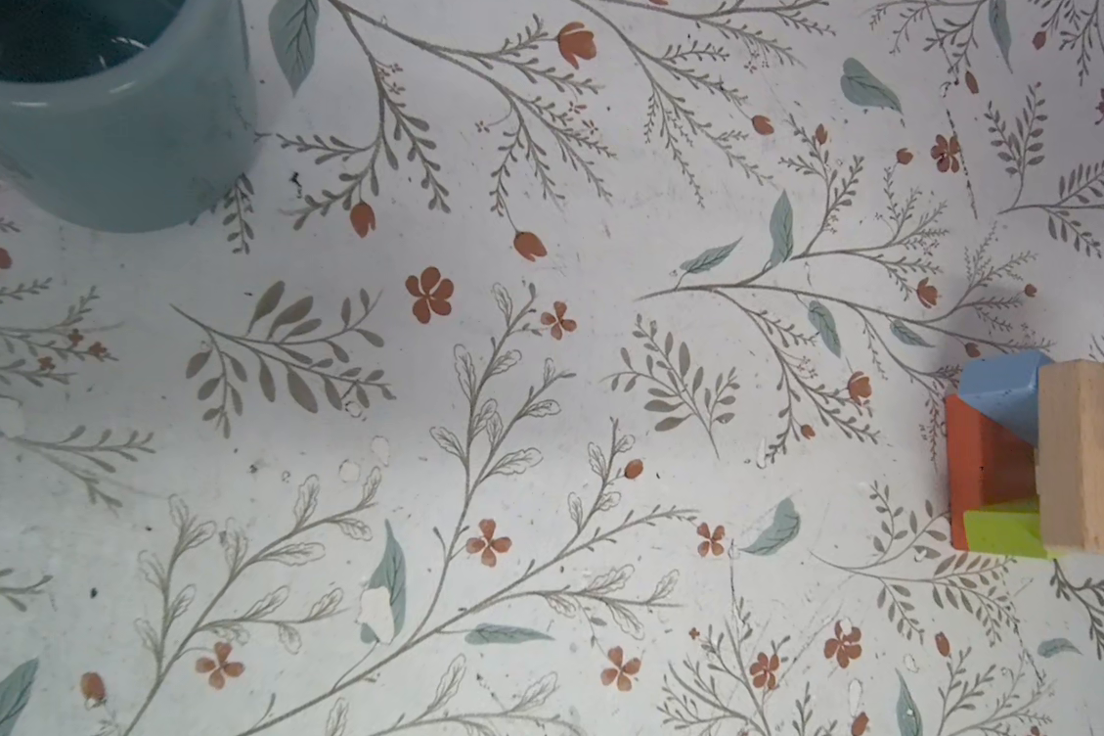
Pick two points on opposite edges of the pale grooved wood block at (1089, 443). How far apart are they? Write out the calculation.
Physical span ≈ 5.8 cm
Edges: (1087, 361), (1093, 551)
Apparent span = sqrt((1093 - 1087)^2 + (551 - 361)^2) = 190 px
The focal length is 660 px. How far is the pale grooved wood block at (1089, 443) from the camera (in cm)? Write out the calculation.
Distance = focal length * physical span / apparent span = 660 * 5.8 / 190 = 20.1 cm
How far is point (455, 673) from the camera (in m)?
0.21
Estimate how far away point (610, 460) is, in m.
0.23
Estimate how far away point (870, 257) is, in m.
0.27
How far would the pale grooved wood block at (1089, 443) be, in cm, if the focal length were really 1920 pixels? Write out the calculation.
Distance = focal length * physical span / apparent span = 1920 * 5.8 / 190 = 58.6 cm
